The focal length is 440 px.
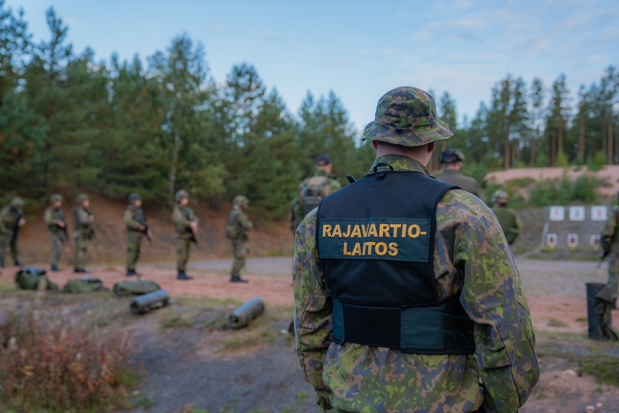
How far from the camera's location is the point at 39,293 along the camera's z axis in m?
5.59

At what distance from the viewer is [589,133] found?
56.5 metres

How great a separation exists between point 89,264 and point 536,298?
1691 cm

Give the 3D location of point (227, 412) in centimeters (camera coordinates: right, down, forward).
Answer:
(-91, 227, 480)

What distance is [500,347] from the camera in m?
1.66

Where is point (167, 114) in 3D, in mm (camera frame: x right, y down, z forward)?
(-7583, -4906, 23312)

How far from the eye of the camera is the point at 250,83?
88.8 ft

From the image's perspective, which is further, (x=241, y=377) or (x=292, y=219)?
(x=292, y=219)

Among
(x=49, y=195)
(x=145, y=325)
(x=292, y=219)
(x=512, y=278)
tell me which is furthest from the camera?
(x=49, y=195)

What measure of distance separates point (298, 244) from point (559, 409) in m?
3.40

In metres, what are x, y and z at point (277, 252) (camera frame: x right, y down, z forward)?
(-1.82, 2.60, 24.73)

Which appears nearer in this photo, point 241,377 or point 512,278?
point 512,278

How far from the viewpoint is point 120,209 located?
24234mm

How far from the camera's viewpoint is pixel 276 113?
90.2 feet

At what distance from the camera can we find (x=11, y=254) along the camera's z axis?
15.2 m

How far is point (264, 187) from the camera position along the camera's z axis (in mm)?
26219

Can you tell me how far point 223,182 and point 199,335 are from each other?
68.6 ft

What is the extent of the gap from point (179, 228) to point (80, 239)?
3.50 meters

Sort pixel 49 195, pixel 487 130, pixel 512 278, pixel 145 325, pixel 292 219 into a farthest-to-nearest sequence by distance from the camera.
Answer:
pixel 487 130 > pixel 49 195 > pixel 292 219 > pixel 145 325 > pixel 512 278

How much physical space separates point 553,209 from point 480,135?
38337 millimetres

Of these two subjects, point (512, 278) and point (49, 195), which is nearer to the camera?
point (512, 278)

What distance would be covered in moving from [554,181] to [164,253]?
29831 mm

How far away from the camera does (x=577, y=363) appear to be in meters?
4.69
